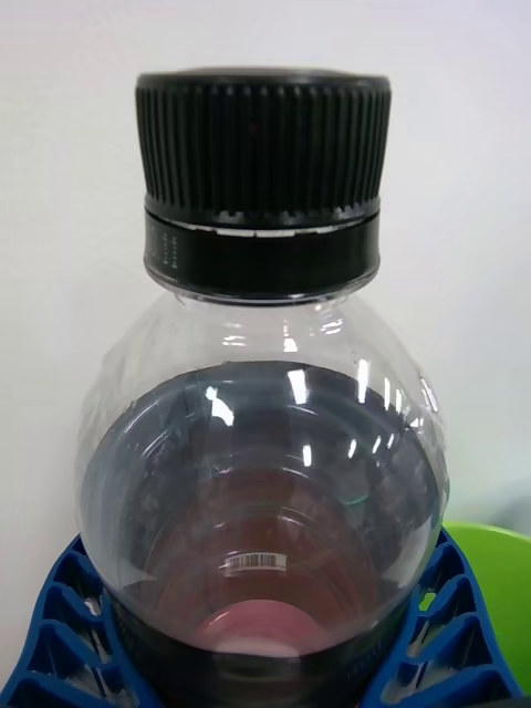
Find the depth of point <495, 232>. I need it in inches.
10.5 in
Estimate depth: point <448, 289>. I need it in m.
0.268 m
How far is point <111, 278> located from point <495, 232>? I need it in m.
0.228 m
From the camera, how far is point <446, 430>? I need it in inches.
12.0 in
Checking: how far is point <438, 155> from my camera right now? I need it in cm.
24.0 cm
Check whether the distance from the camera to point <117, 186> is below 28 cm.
yes
